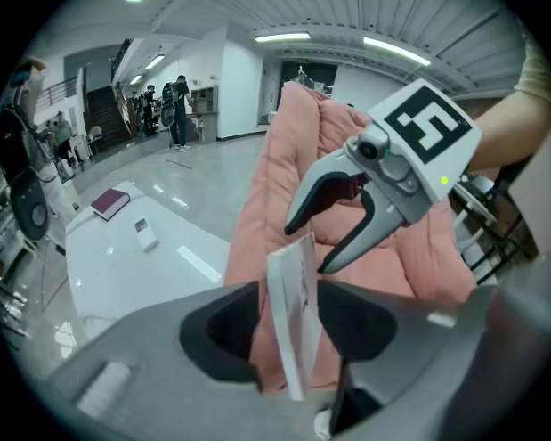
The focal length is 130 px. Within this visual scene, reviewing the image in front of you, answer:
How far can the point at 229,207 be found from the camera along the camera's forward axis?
1.22 metres

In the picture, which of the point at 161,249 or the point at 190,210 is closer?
the point at 161,249

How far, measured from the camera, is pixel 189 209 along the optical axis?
3.738 ft

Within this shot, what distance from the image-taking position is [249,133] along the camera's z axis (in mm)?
3262

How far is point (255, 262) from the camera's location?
0.18m

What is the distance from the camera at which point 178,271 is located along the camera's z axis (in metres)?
0.32

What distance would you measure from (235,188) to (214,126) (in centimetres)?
227.1

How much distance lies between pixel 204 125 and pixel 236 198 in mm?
2350

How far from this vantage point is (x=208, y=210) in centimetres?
115.9

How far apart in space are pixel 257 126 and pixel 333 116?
3.88m

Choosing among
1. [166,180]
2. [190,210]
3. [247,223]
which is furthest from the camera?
[166,180]

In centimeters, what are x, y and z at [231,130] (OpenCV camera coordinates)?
(-108.1, -215.5, 281.1)

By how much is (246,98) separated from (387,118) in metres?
3.93

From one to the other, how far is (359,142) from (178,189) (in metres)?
1.74

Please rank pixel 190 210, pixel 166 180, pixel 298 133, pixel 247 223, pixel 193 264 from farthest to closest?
pixel 166 180
pixel 190 210
pixel 193 264
pixel 298 133
pixel 247 223

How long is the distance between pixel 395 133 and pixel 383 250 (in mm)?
471

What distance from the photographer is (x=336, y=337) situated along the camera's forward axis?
66 mm

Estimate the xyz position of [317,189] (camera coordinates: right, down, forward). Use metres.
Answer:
(0.045, -0.034, 0.139)

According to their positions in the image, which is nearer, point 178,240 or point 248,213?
point 248,213

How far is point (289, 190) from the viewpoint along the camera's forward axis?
252mm

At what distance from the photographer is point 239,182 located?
1532mm

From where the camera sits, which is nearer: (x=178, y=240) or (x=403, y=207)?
(x=403, y=207)

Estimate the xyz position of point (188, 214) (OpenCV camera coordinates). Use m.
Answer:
(-0.782, -0.051, 1.101)
